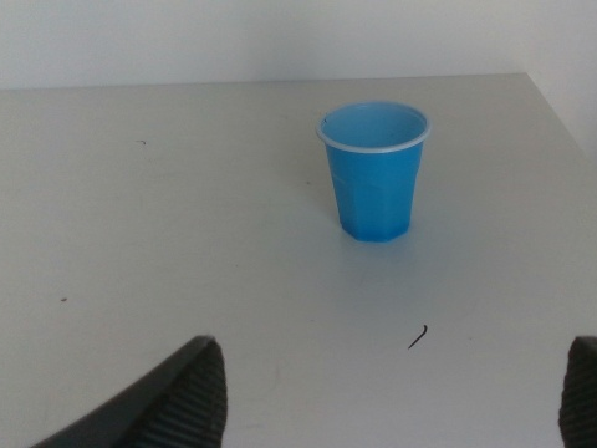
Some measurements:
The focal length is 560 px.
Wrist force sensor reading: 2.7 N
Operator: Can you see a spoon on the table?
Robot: No, there is no spoon in view.
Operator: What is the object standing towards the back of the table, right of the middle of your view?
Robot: It is a blue cup.
Operator: For the cup at (373, 174), what's the left/right correction for the gripper, in mm?
Robot: left 4 millimetres
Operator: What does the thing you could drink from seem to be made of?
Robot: It seems to be made of thin plastic.
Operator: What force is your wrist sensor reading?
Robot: 2.7 N
